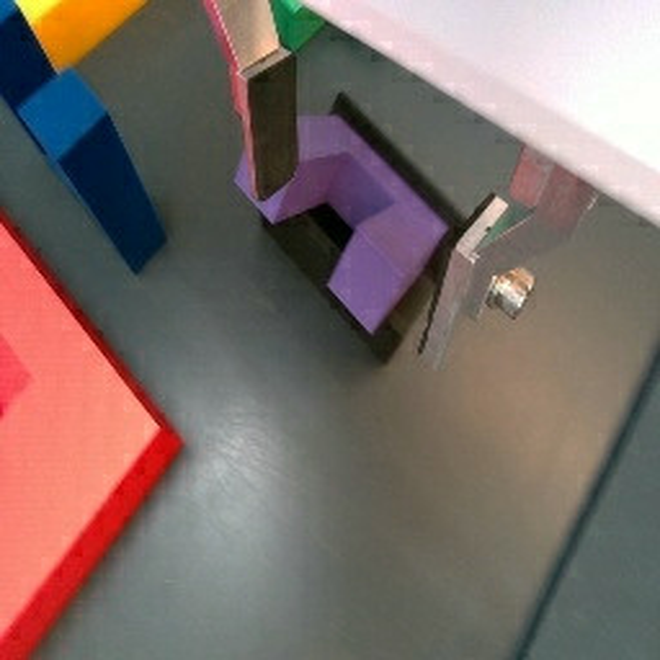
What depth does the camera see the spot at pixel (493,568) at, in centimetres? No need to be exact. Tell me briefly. About 25 cm from the camera.
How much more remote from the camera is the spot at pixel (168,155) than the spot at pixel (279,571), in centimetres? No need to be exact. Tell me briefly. Roughly 6 cm.
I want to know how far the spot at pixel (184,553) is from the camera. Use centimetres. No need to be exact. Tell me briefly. About 24 cm from the camera.
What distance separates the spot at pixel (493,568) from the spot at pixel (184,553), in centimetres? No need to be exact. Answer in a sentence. It comes to 19 cm.
